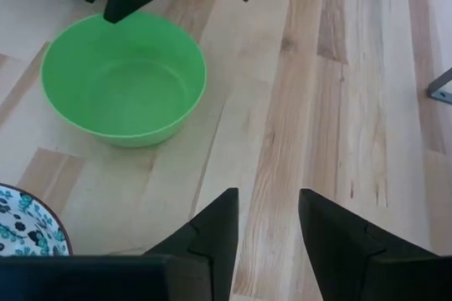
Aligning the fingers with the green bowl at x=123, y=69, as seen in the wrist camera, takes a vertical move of 40 mm up.
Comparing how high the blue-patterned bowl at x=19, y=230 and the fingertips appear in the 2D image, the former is lower.
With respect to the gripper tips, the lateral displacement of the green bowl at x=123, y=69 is 124 mm left.
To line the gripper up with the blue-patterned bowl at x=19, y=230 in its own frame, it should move 155 mm left and 52 mm down.
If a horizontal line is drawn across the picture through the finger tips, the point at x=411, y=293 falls below it.
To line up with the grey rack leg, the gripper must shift right.
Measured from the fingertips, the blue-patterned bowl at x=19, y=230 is 171 mm away.
